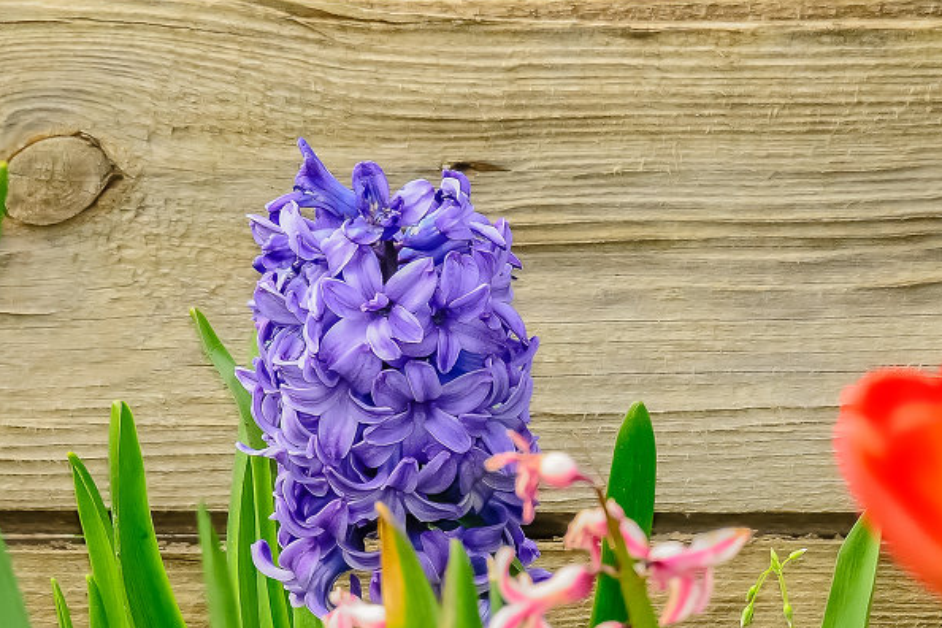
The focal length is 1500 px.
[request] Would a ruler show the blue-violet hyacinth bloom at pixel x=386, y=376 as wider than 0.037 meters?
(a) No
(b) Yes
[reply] (b) Yes
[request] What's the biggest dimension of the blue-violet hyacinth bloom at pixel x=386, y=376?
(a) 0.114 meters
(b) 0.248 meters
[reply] (a) 0.114 meters
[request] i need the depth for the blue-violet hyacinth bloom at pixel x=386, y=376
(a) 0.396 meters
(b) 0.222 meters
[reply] (a) 0.396 meters
